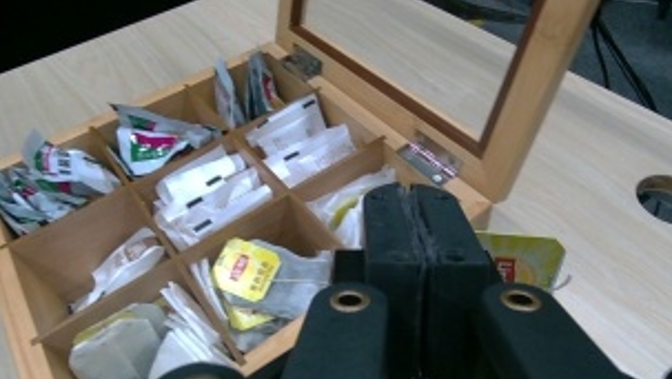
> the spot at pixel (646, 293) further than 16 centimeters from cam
Yes
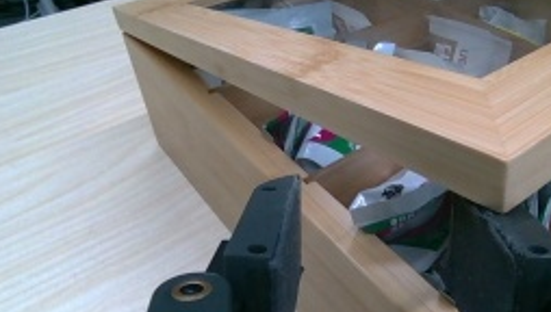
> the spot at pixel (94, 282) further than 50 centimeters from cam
No
